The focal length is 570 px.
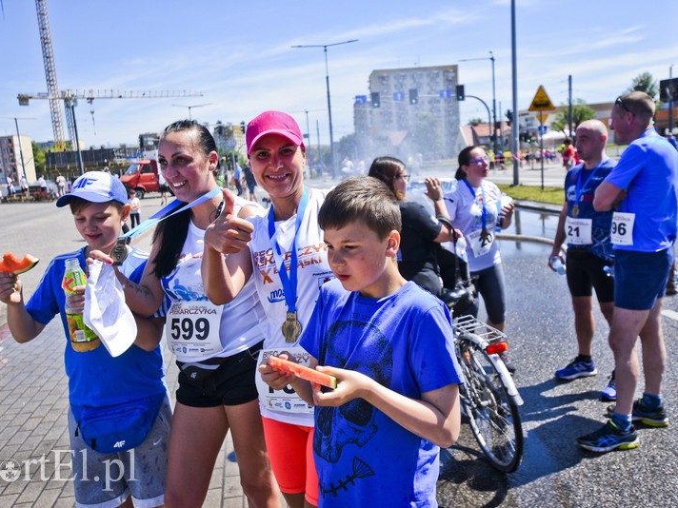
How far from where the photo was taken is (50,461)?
417 cm

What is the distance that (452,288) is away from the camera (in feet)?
15.2

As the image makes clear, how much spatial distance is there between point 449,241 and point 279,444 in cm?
223

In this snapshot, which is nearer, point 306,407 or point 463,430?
point 306,407

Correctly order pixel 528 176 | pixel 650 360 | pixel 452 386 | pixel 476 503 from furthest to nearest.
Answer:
pixel 528 176
pixel 650 360
pixel 476 503
pixel 452 386

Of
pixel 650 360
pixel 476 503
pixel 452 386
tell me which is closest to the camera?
pixel 452 386

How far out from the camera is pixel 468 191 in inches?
203

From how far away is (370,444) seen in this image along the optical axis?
5.77 feet

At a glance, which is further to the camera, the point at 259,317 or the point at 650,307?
the point at 650,307

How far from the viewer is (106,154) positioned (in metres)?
52.4

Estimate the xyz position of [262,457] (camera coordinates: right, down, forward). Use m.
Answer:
(-0.35, 0.94, 2.62)

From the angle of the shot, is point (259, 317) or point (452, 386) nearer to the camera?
point (452, 386)

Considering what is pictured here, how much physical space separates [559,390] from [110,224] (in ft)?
12.7

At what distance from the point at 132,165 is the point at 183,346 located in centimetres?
3954

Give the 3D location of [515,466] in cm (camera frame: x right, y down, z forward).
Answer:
(109, 132, 354)

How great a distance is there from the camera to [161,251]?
8.60ft

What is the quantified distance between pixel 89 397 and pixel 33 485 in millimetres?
1948

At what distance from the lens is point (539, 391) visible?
4808mm

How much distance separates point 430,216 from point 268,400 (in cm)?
208

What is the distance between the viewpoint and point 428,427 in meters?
1.63

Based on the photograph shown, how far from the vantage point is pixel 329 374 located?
5.05 ft

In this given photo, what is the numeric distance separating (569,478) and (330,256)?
2.61m

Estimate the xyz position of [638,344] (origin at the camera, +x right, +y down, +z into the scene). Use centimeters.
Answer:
(282, 86, 541)
